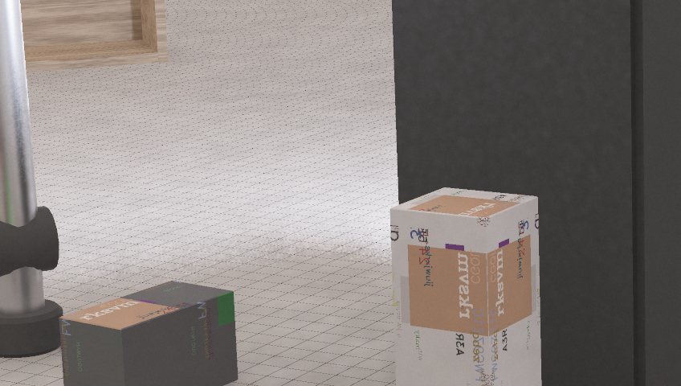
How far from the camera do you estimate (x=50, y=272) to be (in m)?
2.062

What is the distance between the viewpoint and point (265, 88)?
3121 millimetres

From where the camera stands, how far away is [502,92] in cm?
154.4

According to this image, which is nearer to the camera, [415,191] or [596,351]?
[596,351]

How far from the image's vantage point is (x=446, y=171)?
1.631 meters

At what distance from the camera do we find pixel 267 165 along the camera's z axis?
2545mm

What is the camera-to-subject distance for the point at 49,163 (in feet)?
8.563

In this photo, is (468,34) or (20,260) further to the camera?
(20,260)

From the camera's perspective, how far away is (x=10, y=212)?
5.771ft

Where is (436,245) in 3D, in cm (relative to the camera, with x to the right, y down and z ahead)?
(6.3, 3.5, 136.6)

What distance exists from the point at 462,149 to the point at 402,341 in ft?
0.832

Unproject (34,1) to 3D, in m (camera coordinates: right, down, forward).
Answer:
(-0.520, -0.325, 3.526)

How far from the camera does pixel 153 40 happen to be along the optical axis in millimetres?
3449

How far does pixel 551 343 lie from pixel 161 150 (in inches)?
47.60

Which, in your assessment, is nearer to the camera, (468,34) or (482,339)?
(482,339)

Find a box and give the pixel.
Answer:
[152,338]

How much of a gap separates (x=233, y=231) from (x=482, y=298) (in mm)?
876

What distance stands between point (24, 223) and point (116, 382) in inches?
9.28
